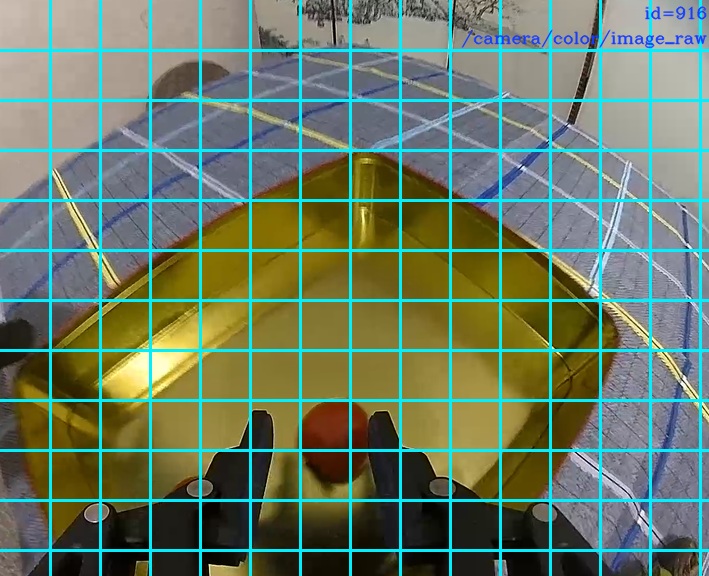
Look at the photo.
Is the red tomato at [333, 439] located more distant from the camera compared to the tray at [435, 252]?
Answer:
No
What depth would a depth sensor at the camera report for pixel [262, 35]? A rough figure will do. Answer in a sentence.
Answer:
Pixel [262, 35] sits about 134cm away.
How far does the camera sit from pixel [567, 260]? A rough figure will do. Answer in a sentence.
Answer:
I'd say 22cm.
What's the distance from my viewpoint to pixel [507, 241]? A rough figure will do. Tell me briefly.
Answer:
Roughly 16cm from the viewpoint.
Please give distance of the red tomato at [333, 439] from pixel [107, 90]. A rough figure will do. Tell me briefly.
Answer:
Roughly 165cm.
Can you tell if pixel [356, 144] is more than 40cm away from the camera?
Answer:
No
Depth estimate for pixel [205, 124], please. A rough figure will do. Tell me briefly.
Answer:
34cm, roughly.
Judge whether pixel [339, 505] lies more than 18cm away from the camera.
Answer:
No
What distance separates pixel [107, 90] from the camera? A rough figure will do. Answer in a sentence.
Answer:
I'd estimate 104cm.
